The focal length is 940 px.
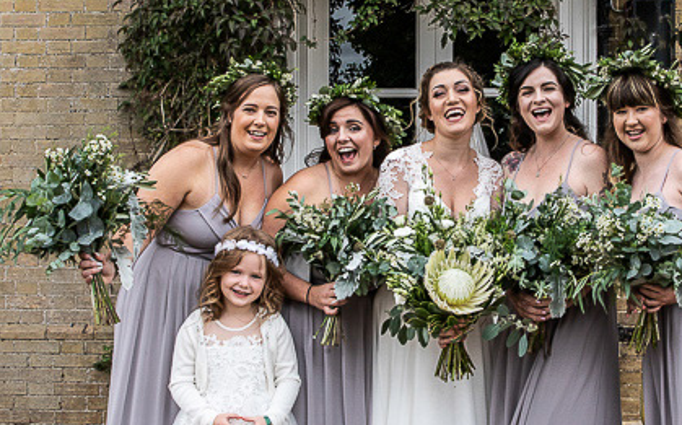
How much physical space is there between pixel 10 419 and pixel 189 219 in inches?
134

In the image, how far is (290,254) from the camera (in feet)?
11.5

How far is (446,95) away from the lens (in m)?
3.48

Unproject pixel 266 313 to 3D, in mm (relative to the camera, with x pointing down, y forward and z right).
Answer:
(364, 3447, -262)

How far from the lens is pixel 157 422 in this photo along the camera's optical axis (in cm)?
353

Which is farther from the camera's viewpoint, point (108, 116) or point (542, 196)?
point (108, 116)

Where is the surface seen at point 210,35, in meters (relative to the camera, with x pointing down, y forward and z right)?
(-1.06, 5.69, -0.76)

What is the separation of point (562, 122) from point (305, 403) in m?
1.44

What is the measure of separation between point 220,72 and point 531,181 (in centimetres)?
274

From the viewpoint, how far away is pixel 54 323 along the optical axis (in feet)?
20.7

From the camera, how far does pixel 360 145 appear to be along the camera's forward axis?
3.60 m

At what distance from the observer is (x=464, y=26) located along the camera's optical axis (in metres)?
5.70

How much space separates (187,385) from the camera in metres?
3.40

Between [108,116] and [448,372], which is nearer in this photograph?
[448,372]

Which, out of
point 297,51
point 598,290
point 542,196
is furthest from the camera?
point 297,51

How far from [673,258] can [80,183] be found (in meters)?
1.99

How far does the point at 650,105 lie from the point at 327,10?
3.46 m

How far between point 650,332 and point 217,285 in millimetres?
1544

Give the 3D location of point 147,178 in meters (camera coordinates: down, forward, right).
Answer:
(-0.12, 3.47, -0.69)

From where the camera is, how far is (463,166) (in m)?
3.66

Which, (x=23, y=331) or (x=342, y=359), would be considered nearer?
(x=342, y=359)

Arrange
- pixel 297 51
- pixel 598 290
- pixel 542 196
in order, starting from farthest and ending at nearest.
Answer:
pixel 297 51 → pixel 542 196 → pixel 598 290

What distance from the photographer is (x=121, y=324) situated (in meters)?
3.62
